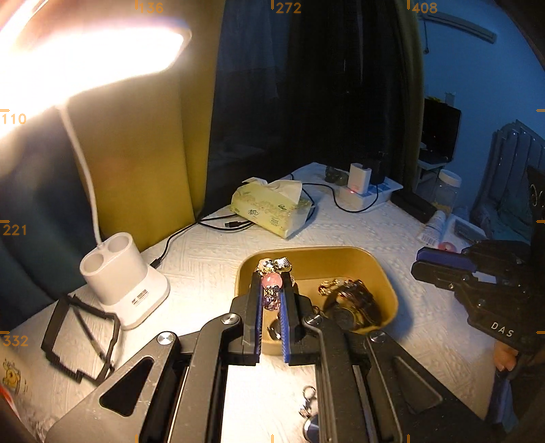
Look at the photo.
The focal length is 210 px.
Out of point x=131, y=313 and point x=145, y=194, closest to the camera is point x=131, y=313.
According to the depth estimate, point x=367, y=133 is 33.7 inches from the camera.
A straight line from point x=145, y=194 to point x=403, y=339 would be 15.8 inches long.
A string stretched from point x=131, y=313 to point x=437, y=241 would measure 20.4 inches.
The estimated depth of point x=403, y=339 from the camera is 7.3 inches.
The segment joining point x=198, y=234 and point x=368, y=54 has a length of 41.0 inches.
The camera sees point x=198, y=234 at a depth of 14.1 inches.
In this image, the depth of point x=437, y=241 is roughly 12.3 inches.
